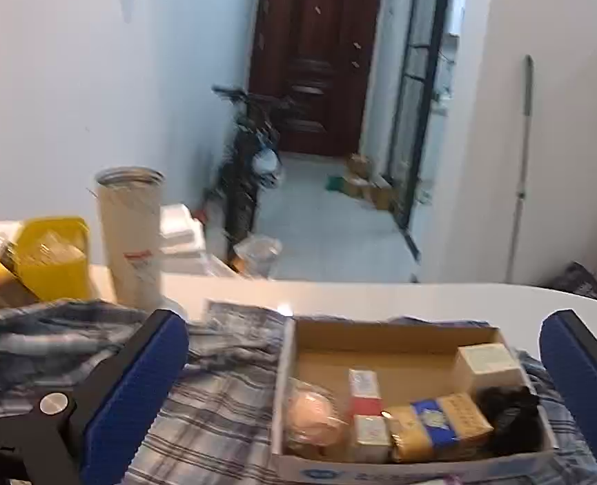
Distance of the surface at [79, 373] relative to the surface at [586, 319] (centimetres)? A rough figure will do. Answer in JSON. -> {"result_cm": 69}
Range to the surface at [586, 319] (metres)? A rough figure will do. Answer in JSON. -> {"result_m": 0.55}
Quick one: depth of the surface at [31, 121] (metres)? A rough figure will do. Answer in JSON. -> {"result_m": 0.81}
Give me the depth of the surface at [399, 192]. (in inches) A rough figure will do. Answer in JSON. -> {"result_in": 113}
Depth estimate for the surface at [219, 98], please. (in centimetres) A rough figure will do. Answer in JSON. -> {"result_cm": 288}
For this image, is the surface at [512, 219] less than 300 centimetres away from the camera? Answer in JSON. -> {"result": true}
